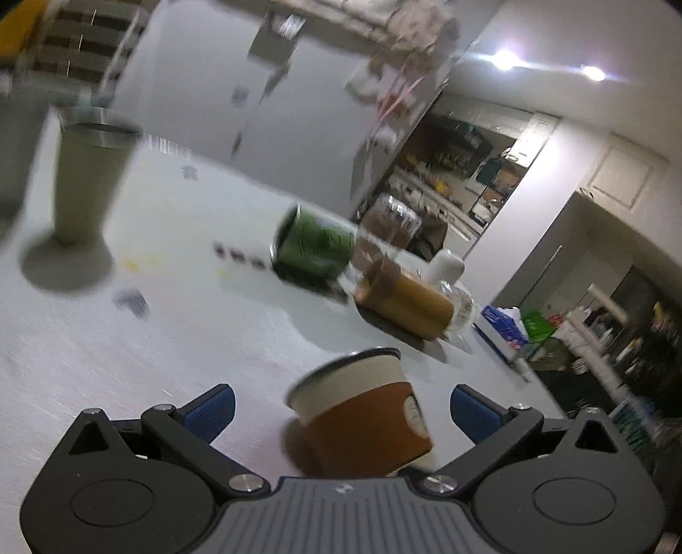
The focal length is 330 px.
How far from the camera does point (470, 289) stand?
1.989 metres

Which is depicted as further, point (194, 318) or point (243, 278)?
point (243, 278)

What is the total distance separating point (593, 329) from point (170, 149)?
1.859 m

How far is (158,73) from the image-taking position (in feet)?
2.854

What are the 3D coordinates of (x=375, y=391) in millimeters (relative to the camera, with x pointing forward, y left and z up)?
(163, -18, -59)

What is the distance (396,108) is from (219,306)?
1.159 meters

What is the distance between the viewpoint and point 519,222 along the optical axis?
181.8 centimetres

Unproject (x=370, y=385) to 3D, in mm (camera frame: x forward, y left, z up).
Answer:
(165, -16, -56)

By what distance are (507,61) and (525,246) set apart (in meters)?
1.198

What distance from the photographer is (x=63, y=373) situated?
5.27 inches

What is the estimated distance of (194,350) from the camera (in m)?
0.214

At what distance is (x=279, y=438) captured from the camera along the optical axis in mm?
192

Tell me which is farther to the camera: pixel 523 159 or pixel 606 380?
pixel 523 159

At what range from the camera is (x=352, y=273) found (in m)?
0.463

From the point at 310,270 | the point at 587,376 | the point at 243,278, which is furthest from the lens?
the point at 587,376

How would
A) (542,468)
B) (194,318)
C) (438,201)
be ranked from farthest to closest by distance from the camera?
(438,201)
(194,318)
(542,468)

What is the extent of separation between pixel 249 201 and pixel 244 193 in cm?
3.4

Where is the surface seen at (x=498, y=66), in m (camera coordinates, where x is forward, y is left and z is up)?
(1.694, -1.030, 1.443)

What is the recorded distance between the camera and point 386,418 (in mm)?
158

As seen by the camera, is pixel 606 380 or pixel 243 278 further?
pixel 606 380

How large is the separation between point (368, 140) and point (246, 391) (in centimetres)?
118.9

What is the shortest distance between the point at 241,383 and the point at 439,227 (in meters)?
1.384

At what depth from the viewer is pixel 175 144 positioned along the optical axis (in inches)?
40.74
